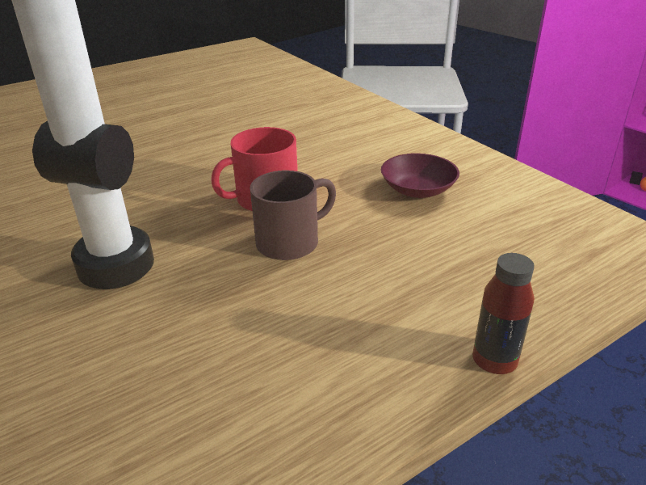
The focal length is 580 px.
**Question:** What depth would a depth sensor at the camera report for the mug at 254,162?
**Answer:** 73 cm.

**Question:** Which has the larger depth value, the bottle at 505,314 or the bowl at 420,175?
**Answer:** The bowl.

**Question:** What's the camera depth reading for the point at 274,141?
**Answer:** 81 cm.

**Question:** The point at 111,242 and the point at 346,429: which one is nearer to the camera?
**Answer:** The point at 346,429.

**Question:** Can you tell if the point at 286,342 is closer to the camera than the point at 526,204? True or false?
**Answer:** True.

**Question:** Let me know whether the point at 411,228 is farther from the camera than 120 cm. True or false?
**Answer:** False.

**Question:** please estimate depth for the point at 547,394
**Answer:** 151 cm.

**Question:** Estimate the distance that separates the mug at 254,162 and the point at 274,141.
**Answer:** 8 cm.

